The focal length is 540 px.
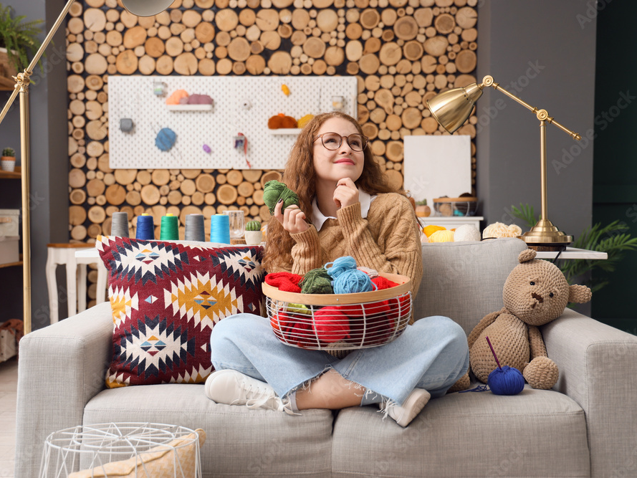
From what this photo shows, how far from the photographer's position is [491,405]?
1312mm

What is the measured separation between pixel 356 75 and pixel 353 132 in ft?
8.22

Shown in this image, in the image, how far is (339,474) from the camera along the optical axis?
1256 mm

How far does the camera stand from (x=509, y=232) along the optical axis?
7.89 feet

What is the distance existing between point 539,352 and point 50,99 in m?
3.55

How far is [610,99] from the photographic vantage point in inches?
157

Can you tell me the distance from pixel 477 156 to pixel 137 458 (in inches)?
141

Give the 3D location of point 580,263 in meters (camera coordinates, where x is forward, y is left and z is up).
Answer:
(3.53, -1.70, -0.16)

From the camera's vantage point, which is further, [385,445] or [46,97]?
[46,97]

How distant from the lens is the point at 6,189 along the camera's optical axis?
3690 millimetres

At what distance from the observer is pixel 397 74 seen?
13.5ft

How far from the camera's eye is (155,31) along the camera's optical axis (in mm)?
4065

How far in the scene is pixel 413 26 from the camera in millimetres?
4096

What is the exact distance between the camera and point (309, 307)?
4.00 ft

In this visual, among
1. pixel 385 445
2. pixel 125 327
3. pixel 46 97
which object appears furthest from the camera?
pixel 46 97

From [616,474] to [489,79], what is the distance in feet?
4.60

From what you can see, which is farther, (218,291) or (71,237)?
(71,237)

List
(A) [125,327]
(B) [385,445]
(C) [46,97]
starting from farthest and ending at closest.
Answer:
1. (C) [46,97]
2. (A) [125,327]
3. (B) [385,445]

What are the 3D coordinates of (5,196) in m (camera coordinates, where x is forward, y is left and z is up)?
(3.69, 2.18, 0.29)

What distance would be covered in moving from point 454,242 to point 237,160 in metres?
2.61

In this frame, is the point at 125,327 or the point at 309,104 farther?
the point at 309,104

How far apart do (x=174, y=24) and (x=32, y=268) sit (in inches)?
81.6

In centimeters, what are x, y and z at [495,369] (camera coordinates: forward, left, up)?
(144, -47, -35)
